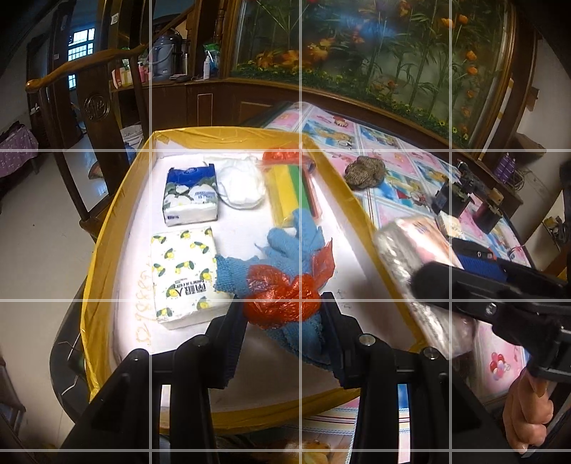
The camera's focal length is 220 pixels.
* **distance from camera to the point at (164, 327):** 14 cm
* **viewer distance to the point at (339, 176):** 24 cm
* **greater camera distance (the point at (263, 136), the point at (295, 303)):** the point at (263, 136)
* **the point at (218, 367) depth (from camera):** 7 cm
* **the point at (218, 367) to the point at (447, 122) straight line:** 173 cm
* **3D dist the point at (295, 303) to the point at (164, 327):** 10 cm
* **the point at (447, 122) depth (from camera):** 104 cm
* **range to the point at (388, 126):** 112 cm
